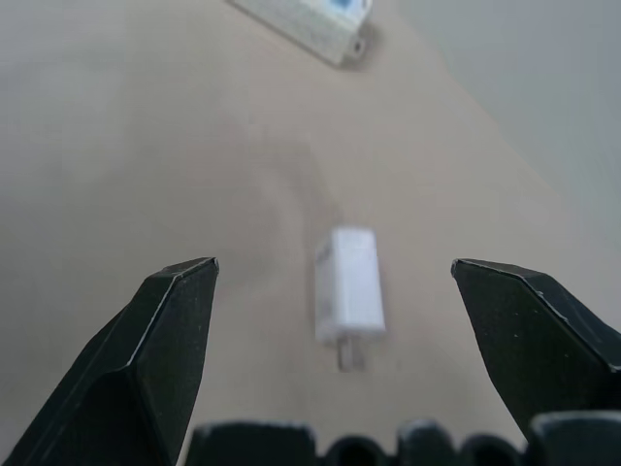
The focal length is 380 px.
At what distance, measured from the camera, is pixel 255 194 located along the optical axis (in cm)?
21.3

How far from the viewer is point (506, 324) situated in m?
0.08

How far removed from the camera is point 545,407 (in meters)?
0.07

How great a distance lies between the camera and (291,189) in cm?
22.3

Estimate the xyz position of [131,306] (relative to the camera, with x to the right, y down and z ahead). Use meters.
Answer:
(-0.031, 0.013, 0.069)

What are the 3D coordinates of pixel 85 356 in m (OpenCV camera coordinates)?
(-0.035, 0.020, 0.060)

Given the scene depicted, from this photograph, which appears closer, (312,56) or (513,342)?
(513,342)

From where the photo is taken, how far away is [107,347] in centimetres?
6.1

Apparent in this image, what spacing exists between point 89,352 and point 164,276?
2.0 cm

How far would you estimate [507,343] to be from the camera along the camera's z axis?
7.9 cm

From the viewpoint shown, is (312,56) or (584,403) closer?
(584,403)

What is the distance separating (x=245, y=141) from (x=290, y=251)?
0.07 metres

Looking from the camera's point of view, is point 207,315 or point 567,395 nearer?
point 567,395

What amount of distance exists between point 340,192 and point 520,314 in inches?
6.55

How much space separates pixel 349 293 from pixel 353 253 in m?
0.02

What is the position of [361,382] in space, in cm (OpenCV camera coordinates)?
(2.7, 7.2, 18.3)

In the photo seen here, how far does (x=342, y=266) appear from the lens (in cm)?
17.5

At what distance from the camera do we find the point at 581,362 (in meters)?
0.06

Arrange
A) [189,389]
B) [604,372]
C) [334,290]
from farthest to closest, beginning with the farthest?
[334,290] > [189,389] > [604,372]

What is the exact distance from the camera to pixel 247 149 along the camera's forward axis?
22.4 cm

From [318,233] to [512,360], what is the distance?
0.480ft

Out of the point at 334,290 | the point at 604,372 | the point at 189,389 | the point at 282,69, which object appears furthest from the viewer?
the point at 282,69

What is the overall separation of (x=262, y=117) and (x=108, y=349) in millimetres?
199
